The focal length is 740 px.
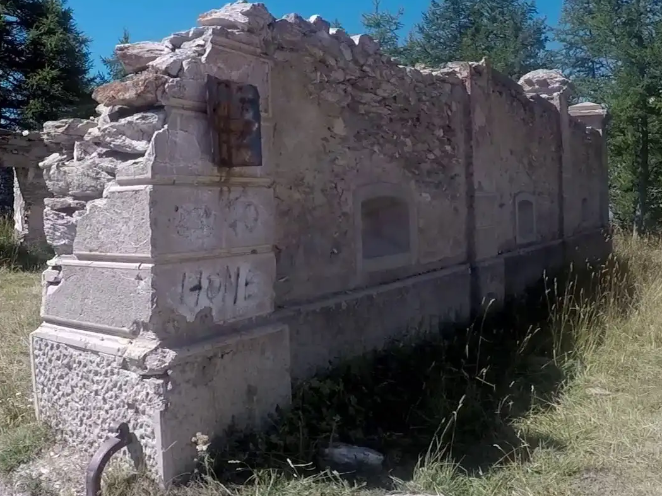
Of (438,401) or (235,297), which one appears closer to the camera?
(235,297)

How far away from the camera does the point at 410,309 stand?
6.27 metres

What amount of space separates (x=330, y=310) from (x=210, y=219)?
146cm

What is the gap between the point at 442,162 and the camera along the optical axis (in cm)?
687

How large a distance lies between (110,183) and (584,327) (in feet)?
15.7

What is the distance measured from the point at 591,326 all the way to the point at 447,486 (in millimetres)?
3806

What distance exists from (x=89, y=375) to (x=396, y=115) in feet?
10.8

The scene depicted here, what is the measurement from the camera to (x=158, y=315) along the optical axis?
3.81m

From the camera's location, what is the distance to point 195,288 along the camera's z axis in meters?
4.02

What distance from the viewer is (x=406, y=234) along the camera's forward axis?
250 inches

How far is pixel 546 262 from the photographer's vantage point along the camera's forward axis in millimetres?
9722

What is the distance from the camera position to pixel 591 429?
4960 mm

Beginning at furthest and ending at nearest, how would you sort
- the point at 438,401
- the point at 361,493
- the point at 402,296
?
1. the point at 402,296
2. the point at 438,401
3. the point at 361,493

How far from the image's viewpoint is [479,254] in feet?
24.8

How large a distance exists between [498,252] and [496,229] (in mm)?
263

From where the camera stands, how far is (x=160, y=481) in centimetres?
376

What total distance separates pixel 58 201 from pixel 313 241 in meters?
1.72

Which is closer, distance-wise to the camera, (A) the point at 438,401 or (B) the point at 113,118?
(B) the point at 113,118

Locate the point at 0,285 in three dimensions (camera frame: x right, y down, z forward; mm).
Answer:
(-4704, 529, 10472)

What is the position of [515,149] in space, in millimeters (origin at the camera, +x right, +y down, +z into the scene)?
(2156, -1165, 8760)

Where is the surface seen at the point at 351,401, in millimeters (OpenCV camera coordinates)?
(129, 999, 4917)

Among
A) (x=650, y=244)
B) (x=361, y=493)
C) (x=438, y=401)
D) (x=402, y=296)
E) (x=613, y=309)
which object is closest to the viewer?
(x=361, y=493)

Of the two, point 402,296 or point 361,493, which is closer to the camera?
point 361,493
